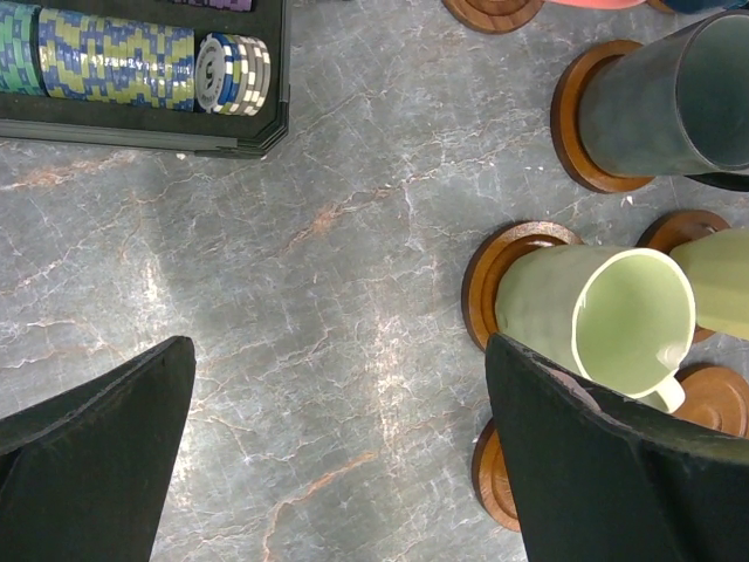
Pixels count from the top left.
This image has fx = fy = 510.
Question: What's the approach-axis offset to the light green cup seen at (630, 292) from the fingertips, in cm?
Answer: approx. 12.1 cm

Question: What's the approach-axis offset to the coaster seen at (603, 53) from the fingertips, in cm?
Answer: approx. 27.5 cm

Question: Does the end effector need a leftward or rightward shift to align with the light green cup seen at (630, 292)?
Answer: right

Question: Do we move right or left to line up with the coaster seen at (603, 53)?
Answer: right

